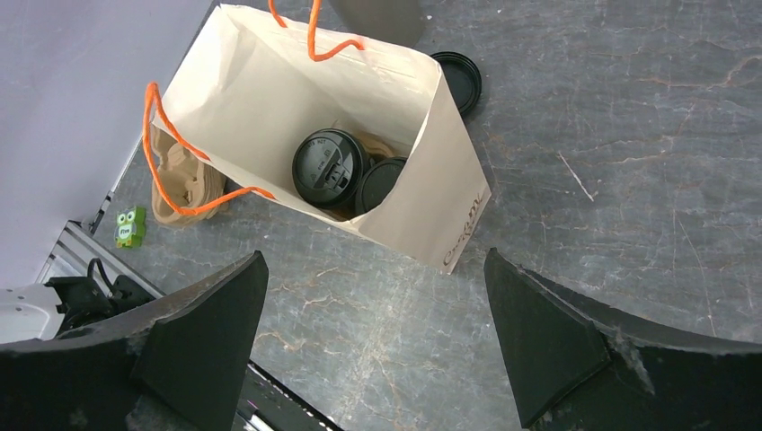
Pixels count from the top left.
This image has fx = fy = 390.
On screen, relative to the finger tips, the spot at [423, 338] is lower.
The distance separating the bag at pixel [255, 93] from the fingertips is 11in.
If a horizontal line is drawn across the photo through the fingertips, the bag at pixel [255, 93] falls above it.
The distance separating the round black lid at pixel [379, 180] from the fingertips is 10in.
